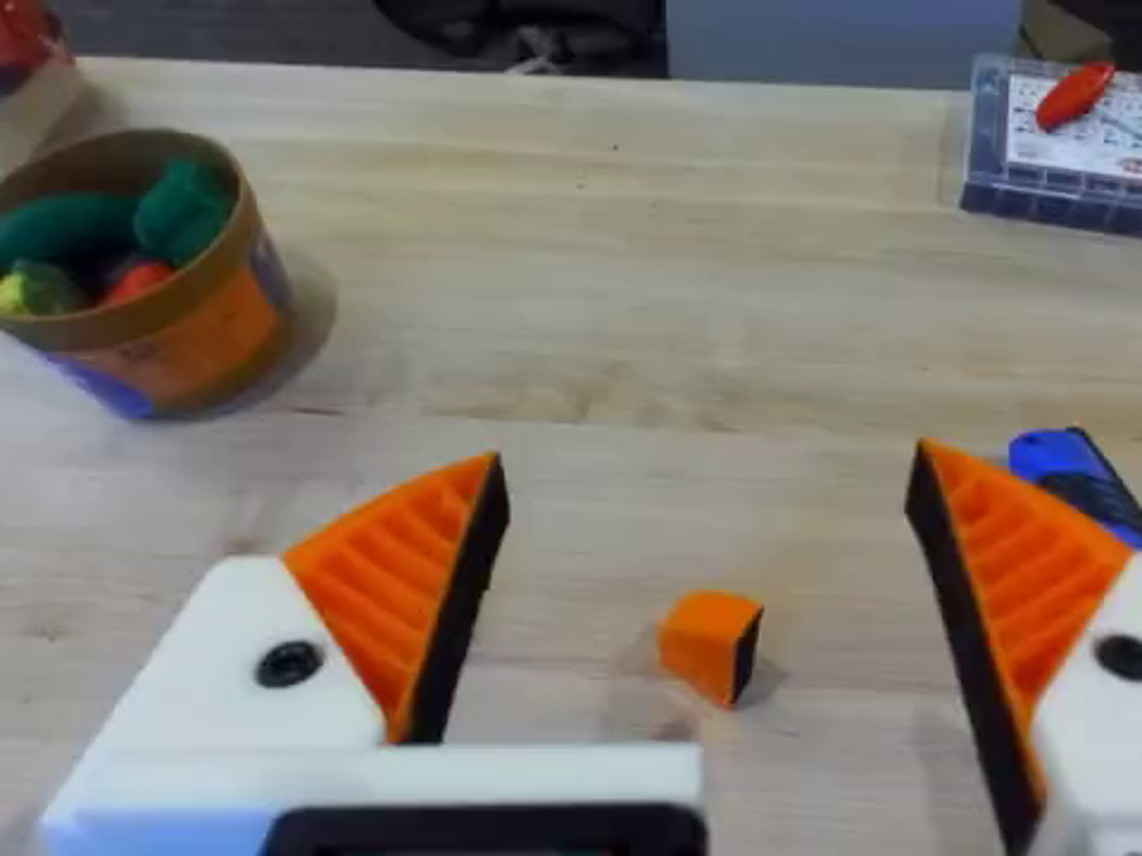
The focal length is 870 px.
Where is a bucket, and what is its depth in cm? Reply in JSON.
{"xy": [165, 353], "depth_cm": 43.4}
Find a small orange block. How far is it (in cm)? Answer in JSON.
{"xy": [710, 633], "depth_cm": 33.4}
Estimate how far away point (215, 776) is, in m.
0.099
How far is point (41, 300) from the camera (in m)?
0.411
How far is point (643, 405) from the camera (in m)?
0.489
